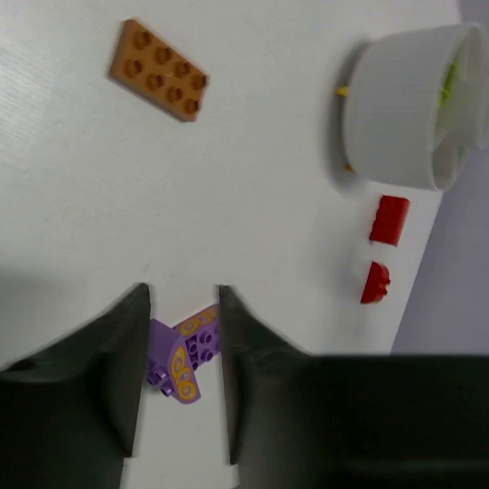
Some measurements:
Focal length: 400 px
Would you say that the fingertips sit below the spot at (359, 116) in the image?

yes

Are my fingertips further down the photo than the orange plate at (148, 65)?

yes

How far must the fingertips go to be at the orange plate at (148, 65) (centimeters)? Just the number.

14.2

